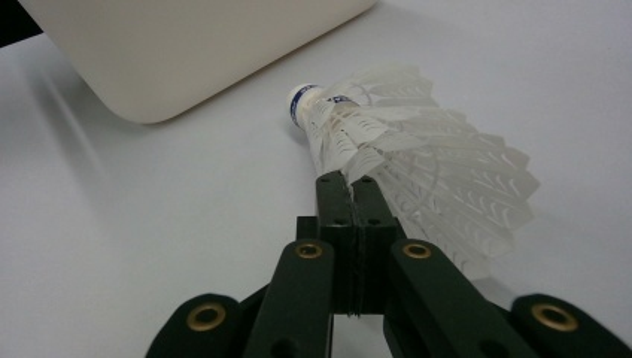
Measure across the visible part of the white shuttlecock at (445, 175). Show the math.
True size ≈ 11.3 cm
Opposite edges: (319, 86), (518, 226)
Apparent size = √((518 − 319)² + (226 − 86)²) = 243 px
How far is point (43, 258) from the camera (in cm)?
15.9
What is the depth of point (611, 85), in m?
0.182
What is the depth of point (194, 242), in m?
0.152
